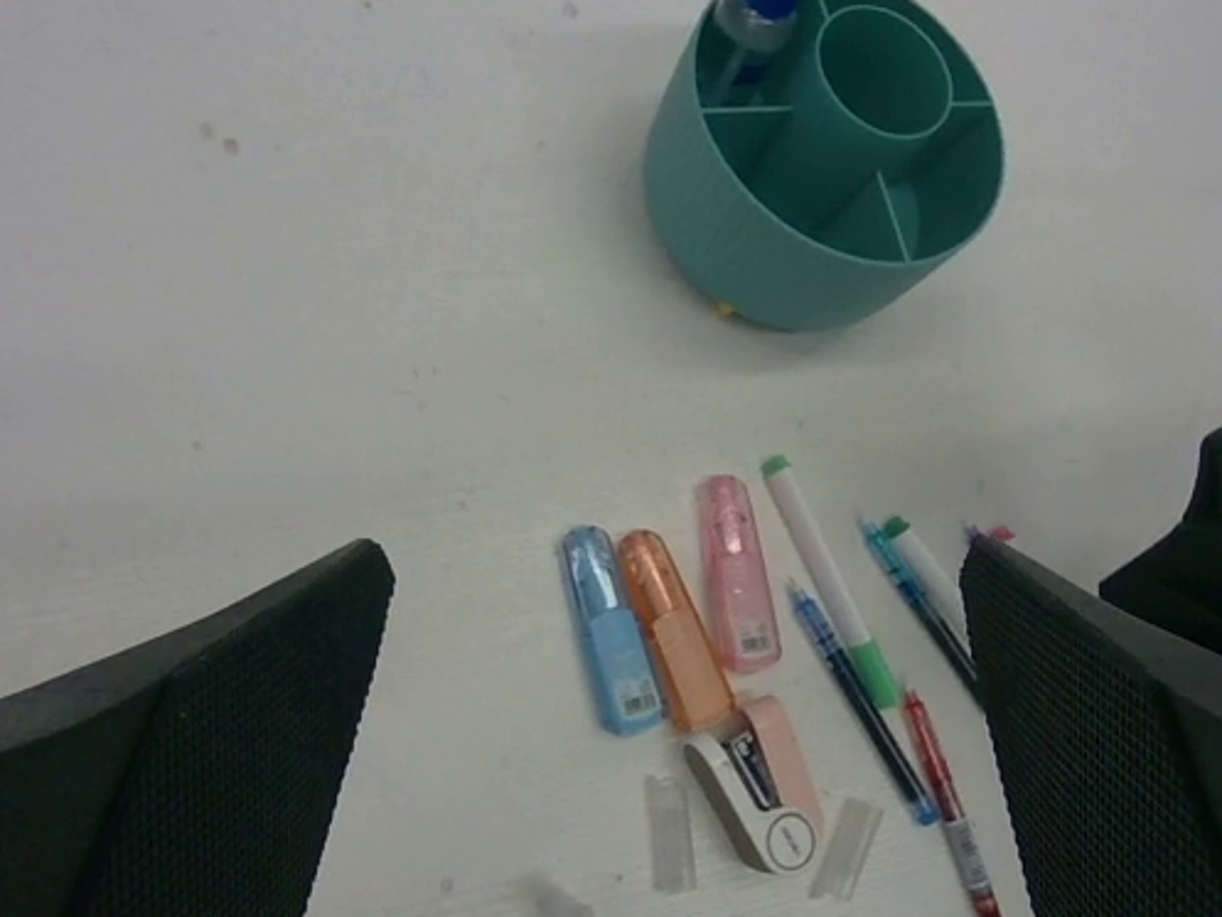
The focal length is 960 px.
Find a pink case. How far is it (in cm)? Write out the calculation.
Location: (746, 637)
Edge pixels: (715, 478), (752, 669)
Size in the image = √((752 - 715)² + (669 - 478)²) = 195 px
Actual size ≈ 8.4 cm
Distance = focal length · actual size / size in the image = 960 · 8.4 / 195 = 41.4 cm
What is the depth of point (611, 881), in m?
0.370
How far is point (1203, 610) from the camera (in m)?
0.383
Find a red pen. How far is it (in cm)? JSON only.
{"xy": [960, 839], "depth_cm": 42.0}
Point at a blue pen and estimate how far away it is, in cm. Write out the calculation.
Location: (807, 610)
Edge pixels: (790, 581), (932, 822)
Size in the image = √((932 - 790)² + (822 - 581)²) = 280 px
Actual size ≈ 12.2 cm
Distance = focal length · actual size / size in the image = 960 · 12.2 / 280 = 41.8 cm
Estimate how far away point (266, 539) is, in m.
0.363
